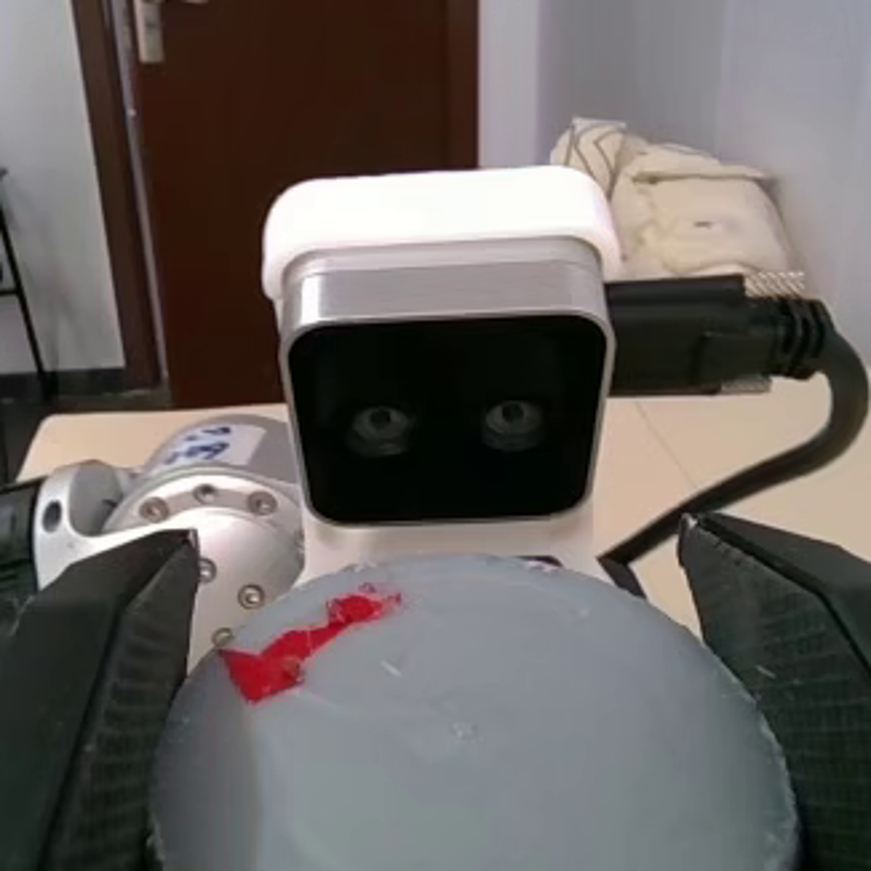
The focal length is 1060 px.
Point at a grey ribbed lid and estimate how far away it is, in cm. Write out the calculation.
Pixel: (482, 864)
Opposite edges: (156, 830), (794, 830)
Size in the image = 794 - 156 = 638 px
Physical size ≈ 4.4 cm
Distance from the camera = focal length × physical size / size in the image = 1060 × 4.4 / 638 = 7.3 cm
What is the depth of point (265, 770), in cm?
7.6
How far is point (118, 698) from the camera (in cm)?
7.1
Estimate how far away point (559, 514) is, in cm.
15.4
